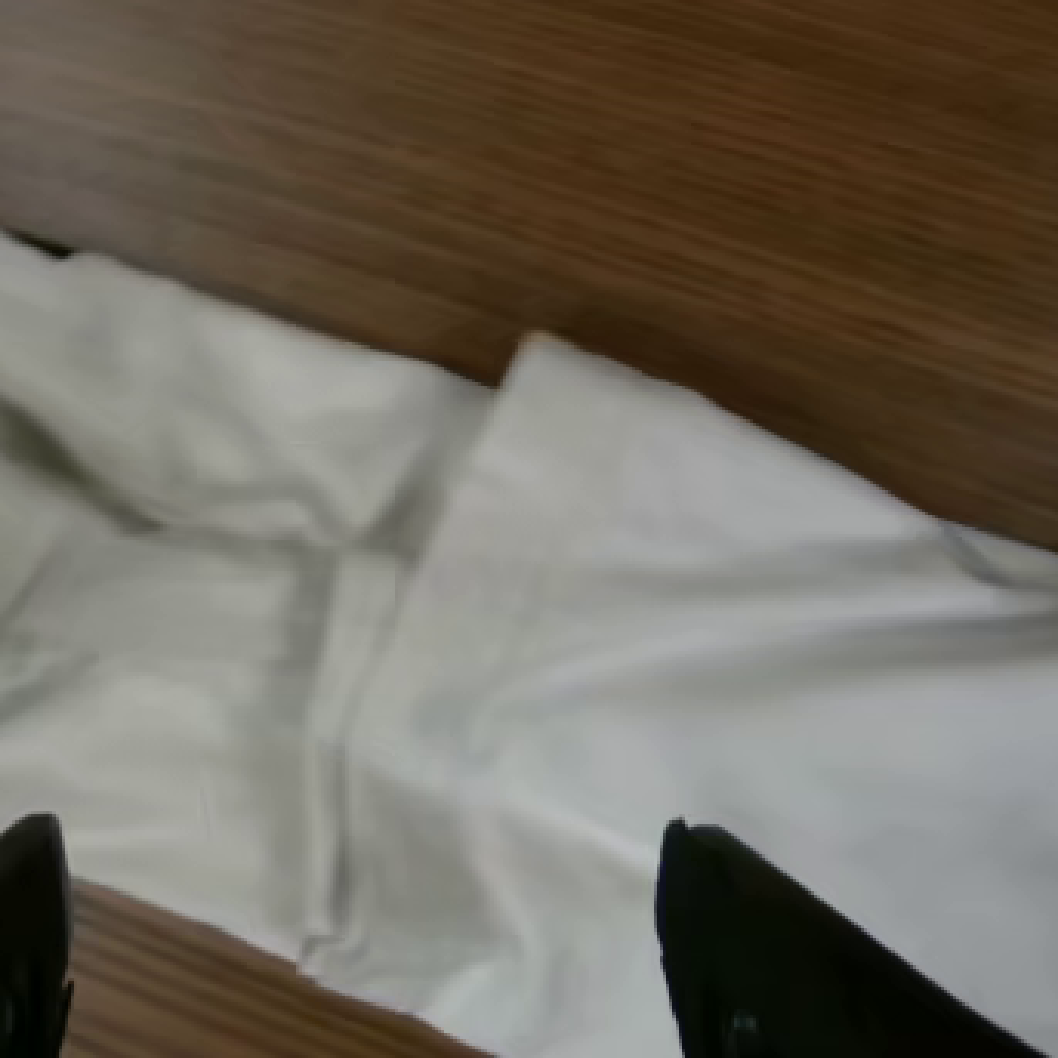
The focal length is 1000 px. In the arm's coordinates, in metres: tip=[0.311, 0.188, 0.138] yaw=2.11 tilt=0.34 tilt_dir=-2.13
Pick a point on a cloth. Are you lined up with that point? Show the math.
Cloth: at (371, 627)
Spot straight below the gripper: (481, 583)
Offset right in the image ~ -0.025 m
Offset up in the image ~ -0.013 m
Image right, in the arm's axes = (cos(yaw), sin(yaw)) = (cos(2.11), sin(2.11)) = (-0.513, 0.858)
Image up, in the arm's axes = (-sin(yaw), cos(yaw)) = (-0.858, -0.513)
Move = offset right * image right + offset up * image up = -0.025 * (-0.513, 0.858) + (-0.013) * (-0.858, -0.513) = (0.024, -0.015) m
Target = tip + move = (0.311, 0.188) + (0.024, -0.015) = (0.335, 0.173) m
Distance to move = sqrt(0.024**2 + (-0.015)**2) = 0.028 m
Lined up (within 0.02 m)? 0.028 >= 0.02, so no
